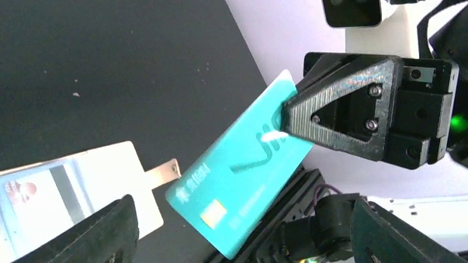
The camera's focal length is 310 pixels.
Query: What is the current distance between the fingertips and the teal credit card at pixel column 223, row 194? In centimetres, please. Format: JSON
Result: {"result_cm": 4.7}
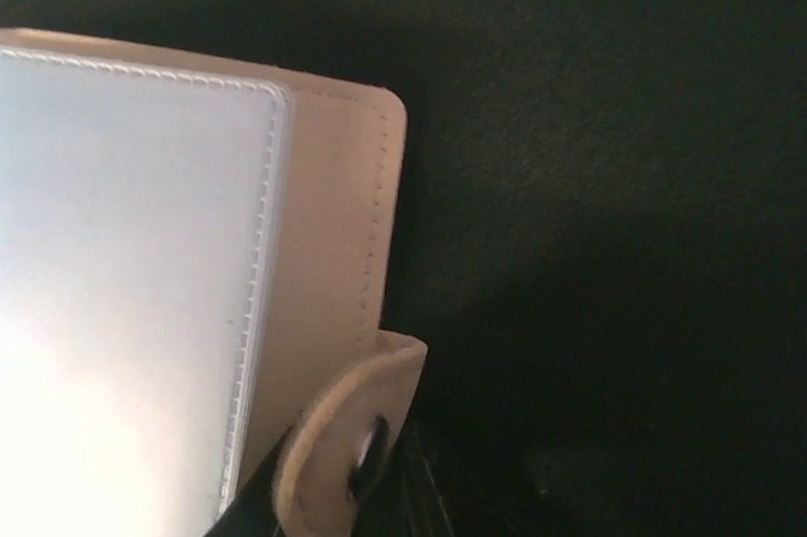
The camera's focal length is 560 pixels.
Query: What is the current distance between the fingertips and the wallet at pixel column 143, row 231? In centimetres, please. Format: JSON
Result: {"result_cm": 5.1}
